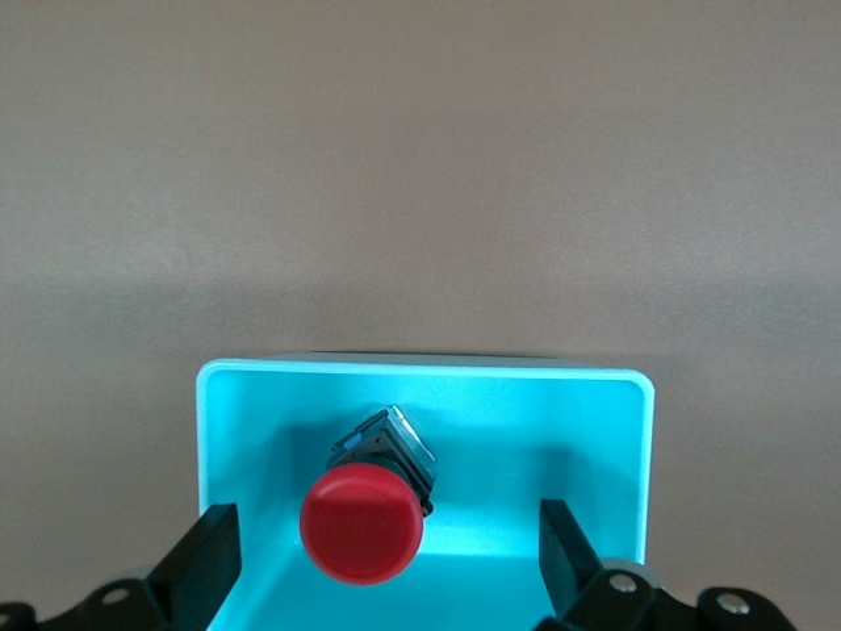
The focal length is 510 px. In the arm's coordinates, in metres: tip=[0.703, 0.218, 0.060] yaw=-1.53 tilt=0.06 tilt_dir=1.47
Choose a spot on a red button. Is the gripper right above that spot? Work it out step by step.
Red button: pixel (362, 526)
Going straight down, the gripper lands at: (392, 513)
Offset right in the picture: about -0.008 m
Offset up in the picture: about 0.001 m
Picture right, in the arm's axes = (cos(yaw), sin(yaw)) = (cos(-1.53), sin(-1.53)) = (0.041, -0.999)
Picture up, in the arm's axes = (-sin(yaw), cos(yaw)) = (0.999, 0.041)
Move = offset right * picture right + offset up * picture up = -0.008 * (0.041, -0.999) + 0.001 * (0.999, 0.041) = (0.001, 0.008) m
Goal = tip + move = (0.703, 0.218) + (0.001, 0.008) = (0.704, 0.226) m
Distance to move = sqrt(0.001^2 + 0.008^2) = 0.008 m
Lined up (within 0.02 m)? 0.008 < 0.02, so yes
